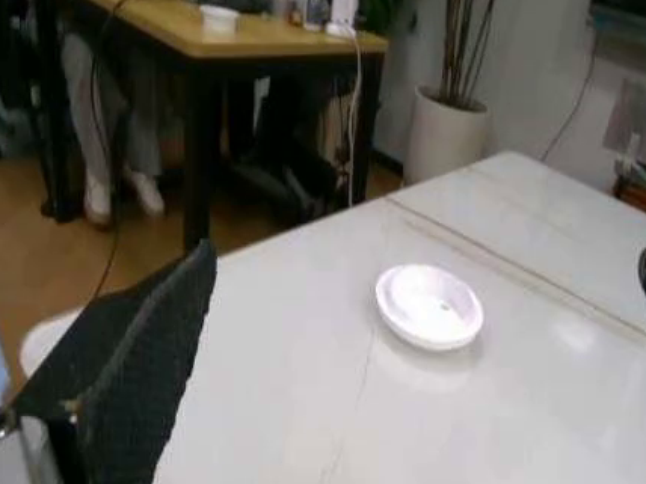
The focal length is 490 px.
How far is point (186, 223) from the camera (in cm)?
128.8
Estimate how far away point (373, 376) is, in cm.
34.9
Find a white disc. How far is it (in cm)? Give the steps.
Position in the image: (429, 303)
Opposite edges: (376, 281), (478, 333)
Size in the image = sqrt((478 - 376)^2 + (333 - 281)^2) = 114 px
Real size ≈ 9.1 cm
Depth = focal length * real size / size in the image = 490 * 9.1 / 114 = 39.1 cm
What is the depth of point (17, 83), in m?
1.691
